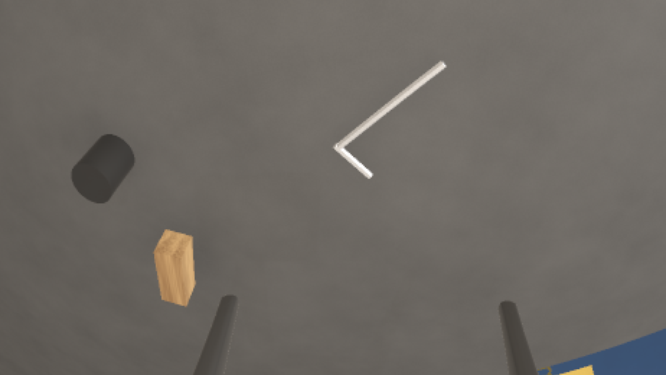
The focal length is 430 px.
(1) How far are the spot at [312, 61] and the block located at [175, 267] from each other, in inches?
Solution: ~6.0 inches
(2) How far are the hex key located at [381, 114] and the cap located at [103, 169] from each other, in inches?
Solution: ~5.6 inches
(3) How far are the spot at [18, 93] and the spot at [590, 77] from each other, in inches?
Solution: ~12.1 inches
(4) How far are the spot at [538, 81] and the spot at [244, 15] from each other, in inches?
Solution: ~5.2 inches
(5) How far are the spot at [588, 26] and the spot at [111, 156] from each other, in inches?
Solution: ~9.4 inches
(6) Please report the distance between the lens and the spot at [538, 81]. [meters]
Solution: ~0.174 meters
